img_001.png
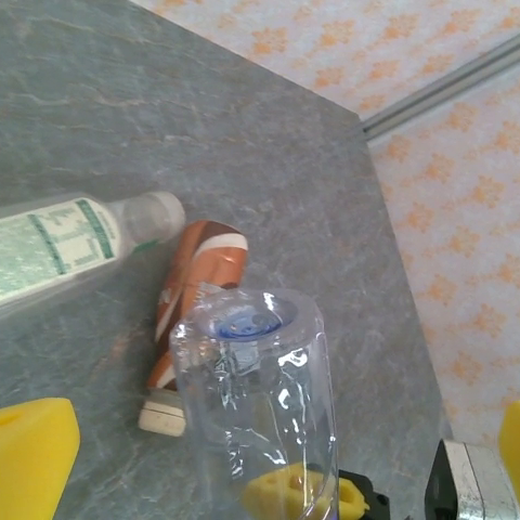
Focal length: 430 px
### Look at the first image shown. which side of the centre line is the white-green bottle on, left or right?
left

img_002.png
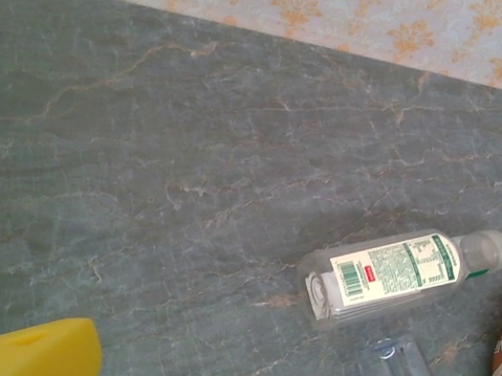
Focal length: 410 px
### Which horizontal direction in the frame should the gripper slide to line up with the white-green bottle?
right

